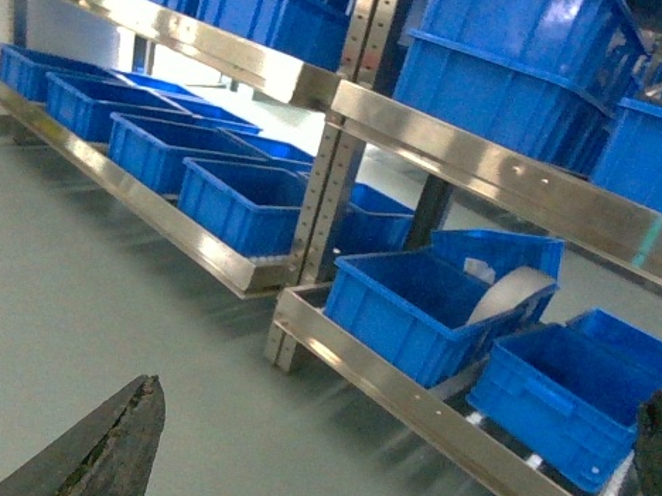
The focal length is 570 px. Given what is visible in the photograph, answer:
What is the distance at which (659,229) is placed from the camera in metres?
0.90

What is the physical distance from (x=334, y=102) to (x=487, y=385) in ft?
2.40

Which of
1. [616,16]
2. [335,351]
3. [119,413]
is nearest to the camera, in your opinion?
[119,413]

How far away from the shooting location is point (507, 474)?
1.16m

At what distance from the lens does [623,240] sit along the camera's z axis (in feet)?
3.07

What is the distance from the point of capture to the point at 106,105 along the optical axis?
210.7cm

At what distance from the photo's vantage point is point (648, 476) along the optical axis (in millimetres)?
93

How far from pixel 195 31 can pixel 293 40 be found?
31.0 cm

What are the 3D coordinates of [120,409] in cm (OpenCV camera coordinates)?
(-3.3, 2.5, 8.7)

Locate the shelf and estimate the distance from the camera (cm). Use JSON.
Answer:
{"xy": [483, 178], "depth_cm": 107.8}

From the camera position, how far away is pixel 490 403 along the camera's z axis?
127.9 centimetres

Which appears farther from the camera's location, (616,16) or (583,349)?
(583,349)

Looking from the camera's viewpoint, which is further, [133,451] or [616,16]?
[616,16]

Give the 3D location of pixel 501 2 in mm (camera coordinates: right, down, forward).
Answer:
(318, -461, 1069)

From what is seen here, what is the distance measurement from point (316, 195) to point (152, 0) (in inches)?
32.30

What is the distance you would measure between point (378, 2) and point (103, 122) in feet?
4.14

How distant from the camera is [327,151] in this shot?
147.4 cm

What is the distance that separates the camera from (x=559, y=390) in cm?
117.5
